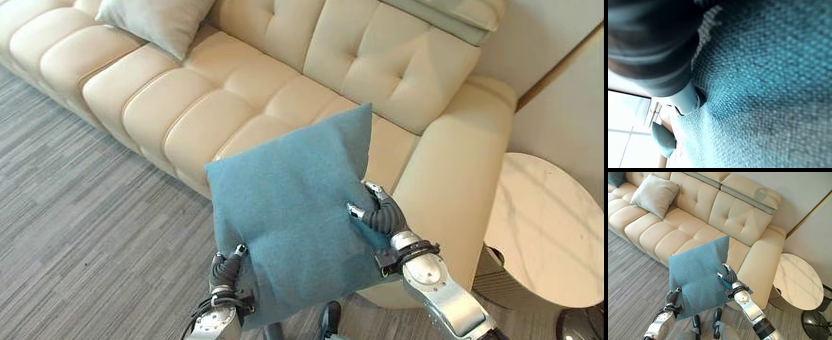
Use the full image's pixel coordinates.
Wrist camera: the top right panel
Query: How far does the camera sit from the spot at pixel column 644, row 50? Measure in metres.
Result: 0.062
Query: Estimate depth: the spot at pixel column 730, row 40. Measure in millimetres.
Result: 92
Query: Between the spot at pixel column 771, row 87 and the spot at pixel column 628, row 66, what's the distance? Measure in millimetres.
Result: 76
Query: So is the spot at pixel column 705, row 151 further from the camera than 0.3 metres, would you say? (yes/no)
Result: no
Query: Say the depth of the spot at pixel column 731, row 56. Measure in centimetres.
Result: 9.5
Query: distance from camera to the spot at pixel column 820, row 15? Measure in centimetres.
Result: 6.7
